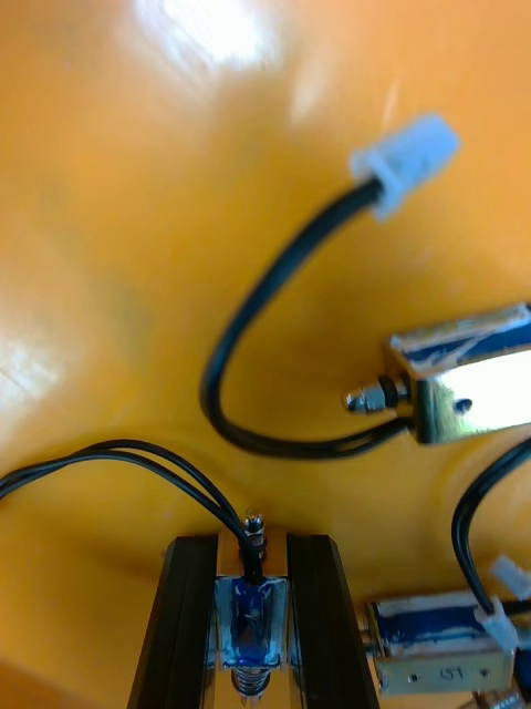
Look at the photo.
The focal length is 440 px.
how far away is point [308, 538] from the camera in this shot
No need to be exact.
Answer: Roughly 95 mm
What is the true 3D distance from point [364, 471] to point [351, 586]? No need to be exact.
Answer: Roughly 35 mm
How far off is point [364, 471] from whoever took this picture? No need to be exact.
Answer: Roughly 91 mm
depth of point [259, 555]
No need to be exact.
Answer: Roughly 92 mm
